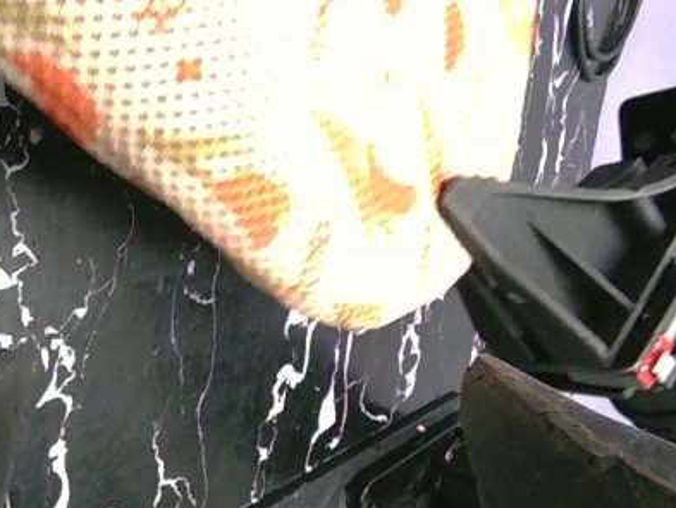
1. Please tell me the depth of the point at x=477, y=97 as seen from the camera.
Roughly 248 mm from the viewpoint.
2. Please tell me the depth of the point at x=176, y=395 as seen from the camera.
Roughly 244 mm from the viewpoint.
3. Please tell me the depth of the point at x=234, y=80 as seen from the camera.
Roughly 147 mm from the viewpoint.
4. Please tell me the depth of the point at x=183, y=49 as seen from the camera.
Roughly 138 mm from the viewpoint.
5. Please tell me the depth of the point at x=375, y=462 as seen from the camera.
Roughly 387 mm from the viewpoint.
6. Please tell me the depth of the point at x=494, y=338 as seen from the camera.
Roughly 283 mm from the viewpoint.
